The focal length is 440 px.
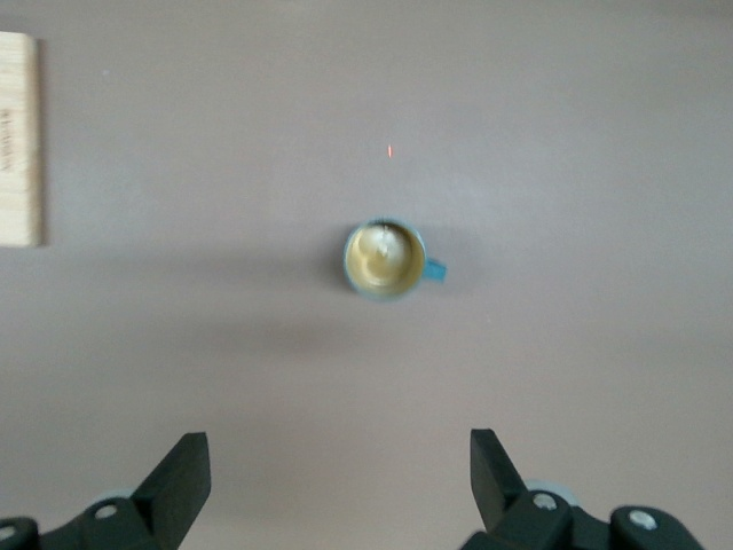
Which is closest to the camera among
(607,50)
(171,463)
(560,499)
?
(560,499)

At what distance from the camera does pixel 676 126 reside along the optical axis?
51.2cm

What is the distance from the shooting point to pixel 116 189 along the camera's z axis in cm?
52.3

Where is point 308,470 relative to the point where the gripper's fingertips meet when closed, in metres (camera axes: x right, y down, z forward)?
(-0.066, 0.185, 0.395)

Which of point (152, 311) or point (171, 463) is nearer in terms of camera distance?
point (171, 463)

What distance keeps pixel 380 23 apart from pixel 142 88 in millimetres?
286

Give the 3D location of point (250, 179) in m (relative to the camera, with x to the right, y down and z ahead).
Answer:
(-0.140, -0.115, 0.521)

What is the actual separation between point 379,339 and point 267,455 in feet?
0.674

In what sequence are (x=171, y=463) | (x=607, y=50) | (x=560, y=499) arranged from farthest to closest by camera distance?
(x=607, y=50) → (x=171, y=463) → (x=560, y=499)

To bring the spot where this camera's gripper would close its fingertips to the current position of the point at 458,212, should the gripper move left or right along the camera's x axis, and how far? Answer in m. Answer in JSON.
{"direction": "right", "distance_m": 0.116}

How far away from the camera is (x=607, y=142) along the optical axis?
515mm

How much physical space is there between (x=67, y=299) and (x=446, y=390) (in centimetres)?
47.8

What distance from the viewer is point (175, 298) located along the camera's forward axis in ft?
1.759

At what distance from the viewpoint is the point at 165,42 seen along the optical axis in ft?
1.658

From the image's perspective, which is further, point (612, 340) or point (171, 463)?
point (612, 340)

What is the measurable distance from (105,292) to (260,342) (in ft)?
0.647

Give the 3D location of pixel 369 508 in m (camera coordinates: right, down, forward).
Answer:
(0.000, 0.296, 0.563)

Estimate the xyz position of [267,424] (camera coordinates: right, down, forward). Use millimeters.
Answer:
(-127, 184, 552)

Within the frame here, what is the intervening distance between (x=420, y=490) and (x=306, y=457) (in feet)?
0.497

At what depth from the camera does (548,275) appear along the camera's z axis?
53.2cm

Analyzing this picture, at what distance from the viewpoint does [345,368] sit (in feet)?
1.787

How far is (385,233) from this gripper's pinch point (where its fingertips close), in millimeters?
380

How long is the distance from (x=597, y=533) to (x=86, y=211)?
59.3cm

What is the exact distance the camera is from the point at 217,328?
1.771 feet

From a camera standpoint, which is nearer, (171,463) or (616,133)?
(171,463)

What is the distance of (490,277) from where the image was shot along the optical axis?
53.2cm

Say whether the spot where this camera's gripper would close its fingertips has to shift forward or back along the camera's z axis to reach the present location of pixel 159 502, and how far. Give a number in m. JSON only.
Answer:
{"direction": "back", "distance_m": 0.049}
